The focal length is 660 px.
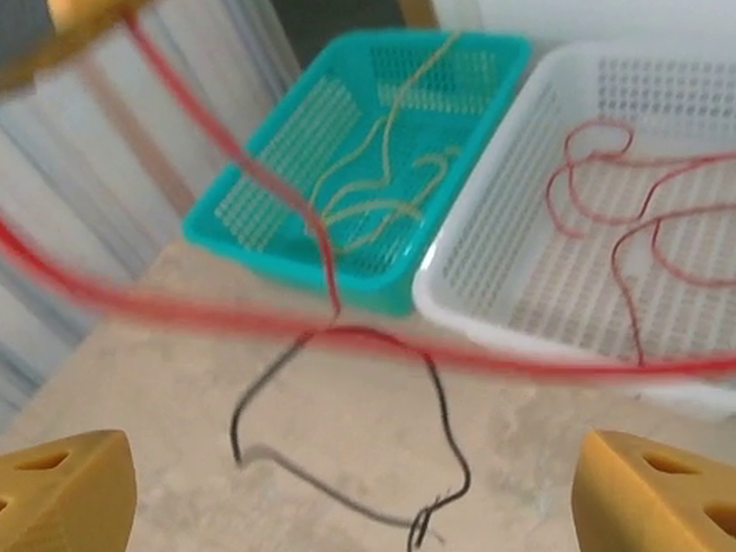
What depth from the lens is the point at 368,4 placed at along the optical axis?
271.4cm

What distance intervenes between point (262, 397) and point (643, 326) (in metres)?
0.34

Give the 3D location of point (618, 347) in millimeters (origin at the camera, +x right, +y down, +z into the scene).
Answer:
(203, 58, 545)

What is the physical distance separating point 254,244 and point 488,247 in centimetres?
27.5

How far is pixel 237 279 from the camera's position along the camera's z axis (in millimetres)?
745

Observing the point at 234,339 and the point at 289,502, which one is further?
the point at 234,339

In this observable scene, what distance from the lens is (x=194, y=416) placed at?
64.6 centimetres

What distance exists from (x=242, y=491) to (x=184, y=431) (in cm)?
9.7

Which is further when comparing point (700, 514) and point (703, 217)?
point (703, 217)

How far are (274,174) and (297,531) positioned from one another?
0.38 metres

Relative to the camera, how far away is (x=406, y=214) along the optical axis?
27.89 inches

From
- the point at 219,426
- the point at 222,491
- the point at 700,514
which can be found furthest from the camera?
the point at 219,426

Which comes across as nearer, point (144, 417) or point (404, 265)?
point (404, 265)

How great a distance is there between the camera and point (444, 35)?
2.389 feet

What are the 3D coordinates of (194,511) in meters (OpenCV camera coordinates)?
(-0.151, 0.204, 0.584)

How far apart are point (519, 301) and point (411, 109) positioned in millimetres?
324

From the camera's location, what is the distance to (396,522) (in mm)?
523

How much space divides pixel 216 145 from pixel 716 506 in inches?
36.02

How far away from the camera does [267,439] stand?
604 mm

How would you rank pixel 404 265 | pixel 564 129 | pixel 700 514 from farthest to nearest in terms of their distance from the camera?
1. pixel 564 129
2. pixel 404 265
3. pixel 700 514

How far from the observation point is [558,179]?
66.2cm

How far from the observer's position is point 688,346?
527 millimetres

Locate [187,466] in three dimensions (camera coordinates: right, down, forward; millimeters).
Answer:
(-166, 174, 614)
